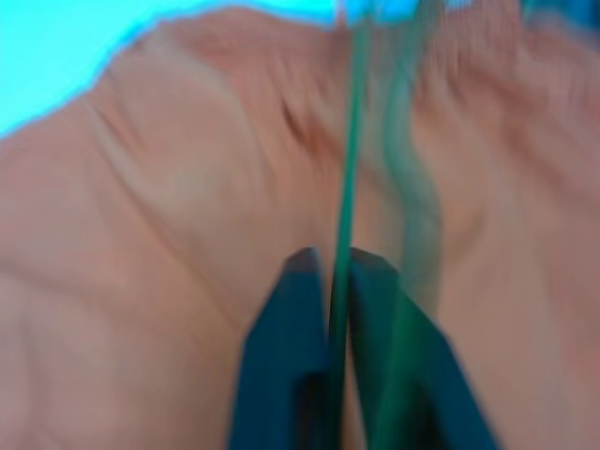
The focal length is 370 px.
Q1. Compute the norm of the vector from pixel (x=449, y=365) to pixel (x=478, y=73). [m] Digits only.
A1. 0.188

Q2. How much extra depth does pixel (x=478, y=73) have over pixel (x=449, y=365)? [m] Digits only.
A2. 0.137

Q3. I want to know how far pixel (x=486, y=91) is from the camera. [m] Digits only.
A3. 0.199

